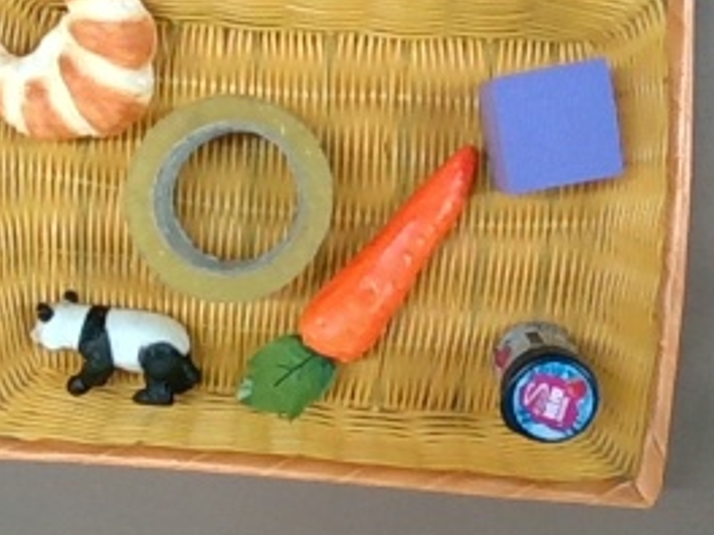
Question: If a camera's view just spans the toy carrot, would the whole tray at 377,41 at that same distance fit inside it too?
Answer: No

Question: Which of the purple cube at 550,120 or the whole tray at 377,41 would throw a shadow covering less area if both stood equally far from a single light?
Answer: The purple cube

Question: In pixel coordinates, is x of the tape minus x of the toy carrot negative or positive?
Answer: Negative

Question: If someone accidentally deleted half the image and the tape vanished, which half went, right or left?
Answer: Left

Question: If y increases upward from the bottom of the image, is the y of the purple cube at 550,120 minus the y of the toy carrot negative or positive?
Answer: Positive

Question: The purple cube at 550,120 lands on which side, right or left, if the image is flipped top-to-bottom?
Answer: Right

